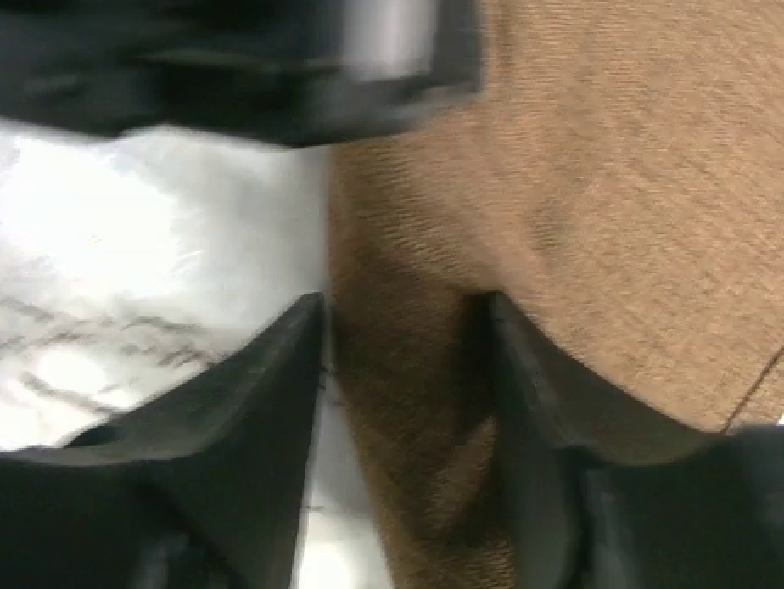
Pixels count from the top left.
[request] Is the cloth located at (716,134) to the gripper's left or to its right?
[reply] right
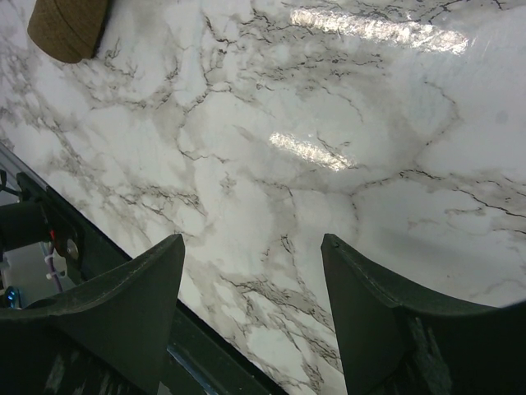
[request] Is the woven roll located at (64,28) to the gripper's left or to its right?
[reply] left
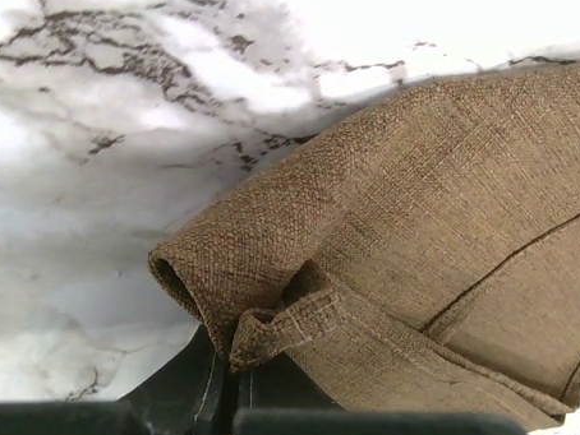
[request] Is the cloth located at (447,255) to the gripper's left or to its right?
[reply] right
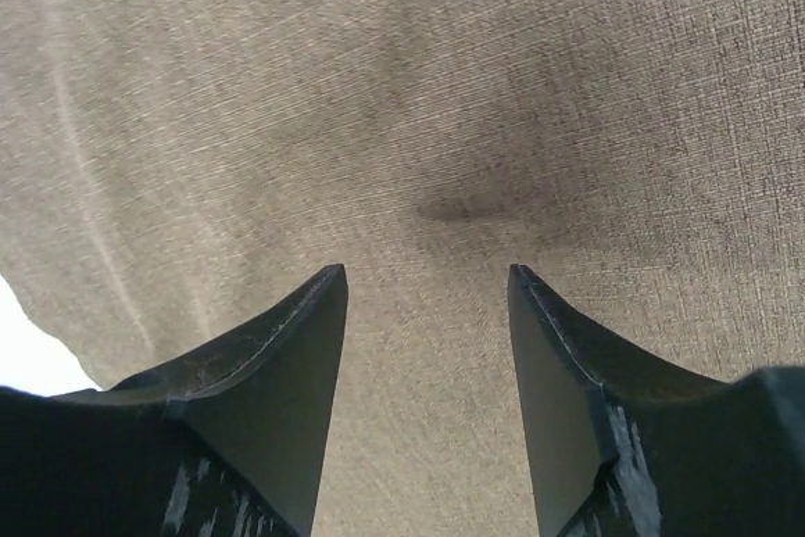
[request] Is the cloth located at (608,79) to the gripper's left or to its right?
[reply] right
